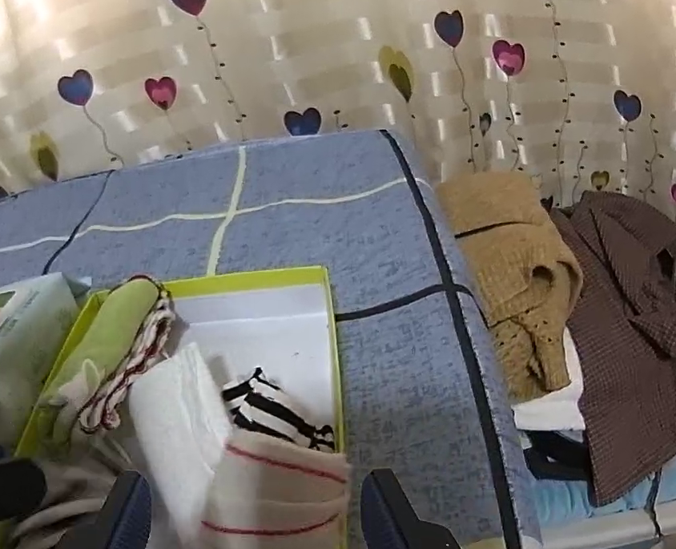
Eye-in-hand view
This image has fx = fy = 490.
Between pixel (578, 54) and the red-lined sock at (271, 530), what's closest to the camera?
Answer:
The red-lined sock at (271, 530).
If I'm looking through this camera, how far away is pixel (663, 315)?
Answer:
56.3 cm.
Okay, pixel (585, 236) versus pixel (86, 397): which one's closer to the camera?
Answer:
Pixel (86, 397).
